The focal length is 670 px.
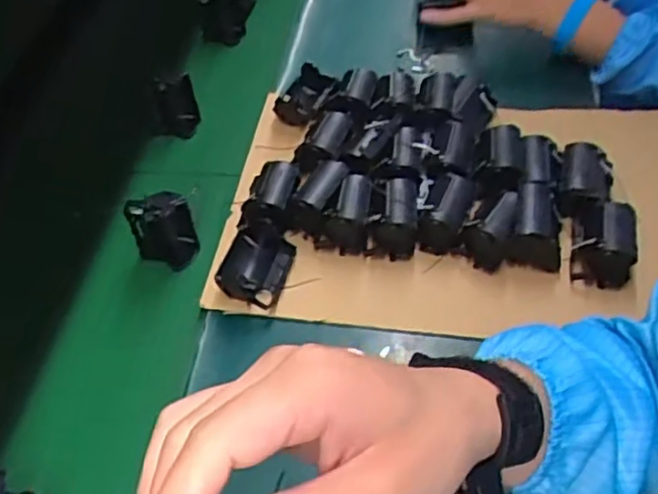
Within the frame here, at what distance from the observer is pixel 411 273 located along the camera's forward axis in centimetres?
59.5

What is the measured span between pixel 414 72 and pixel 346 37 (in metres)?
0.112

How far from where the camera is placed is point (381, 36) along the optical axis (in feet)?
2.842

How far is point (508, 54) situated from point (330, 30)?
211 millimetres

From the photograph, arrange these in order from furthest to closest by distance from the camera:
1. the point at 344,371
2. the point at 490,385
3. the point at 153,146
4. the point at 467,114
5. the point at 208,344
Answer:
the point at 153,146
the point at 467,114
the point at 208,344
the point at 490,385
the point at 344,371

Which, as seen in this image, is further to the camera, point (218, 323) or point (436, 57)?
point (436, 57)

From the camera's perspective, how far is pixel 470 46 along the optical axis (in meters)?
0.779

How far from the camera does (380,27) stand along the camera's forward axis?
2.818 feet

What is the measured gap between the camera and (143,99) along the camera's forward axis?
108.4 centimetres

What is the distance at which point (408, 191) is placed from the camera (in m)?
0.601

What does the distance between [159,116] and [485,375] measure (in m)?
0.559

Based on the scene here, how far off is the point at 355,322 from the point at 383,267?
59mm

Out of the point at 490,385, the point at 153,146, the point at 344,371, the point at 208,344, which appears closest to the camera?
the point at 344,371

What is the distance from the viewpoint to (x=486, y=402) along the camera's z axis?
0.948 ft

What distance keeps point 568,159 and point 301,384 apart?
45.1 cm

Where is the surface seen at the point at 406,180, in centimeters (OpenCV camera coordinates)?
(7.0, -6.0, 61.0)

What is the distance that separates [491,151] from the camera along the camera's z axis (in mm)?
618

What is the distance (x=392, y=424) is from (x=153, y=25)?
859 mm

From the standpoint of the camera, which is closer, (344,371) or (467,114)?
(344,371)

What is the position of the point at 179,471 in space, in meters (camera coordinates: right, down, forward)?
(-0.048, 0.073, 0.219)

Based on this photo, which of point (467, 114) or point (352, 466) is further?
point (467, 114)

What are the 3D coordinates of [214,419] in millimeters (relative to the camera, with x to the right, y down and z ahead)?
(-39, 58, 228)

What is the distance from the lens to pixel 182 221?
635mm
